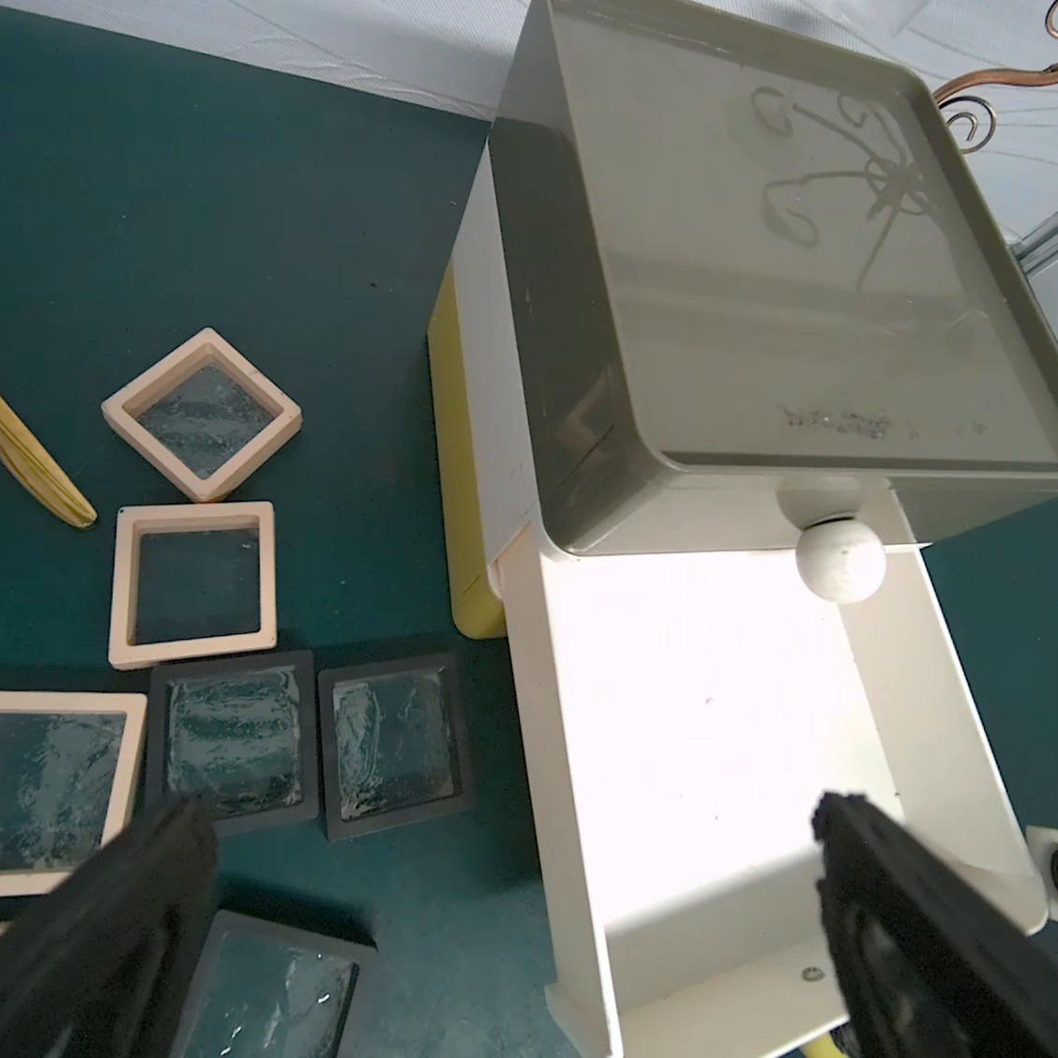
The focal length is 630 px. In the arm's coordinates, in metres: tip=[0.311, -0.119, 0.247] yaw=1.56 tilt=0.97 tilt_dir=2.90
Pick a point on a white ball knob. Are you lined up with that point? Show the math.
White ball knob: at (839, 555)
Going straight down, the gripper lands at: (363, 825)
Gap right in the picture ~ 0.130 m
Gap up in the picture ~ 0.076 m
Picture right, in the arm's axes = (cos(yaw), sin(yaw)) = (cos(1.56), sin(1.56)) = (0.011, 1.000)
Picture up, in the arm's axes = (-sin(yaw), cos(yaw)) = (-1.000, 0.011)
Move = gap right * picture right + gap up * picture up = 0.130 * (0.011, 1.000) + 0.076 * (-1.000, 0.011) = (-0.075, 0.131) m
Goal = tip + move = (0.311, -0.119) + (-0.075, 0.131) = (0.236, 0.012) m
Length of the move = sqrt((-0.075)**2 + 0.131**2) = 0.151 m
Lined up (within 0.02 m)? 0.151 >= 0.02, so no
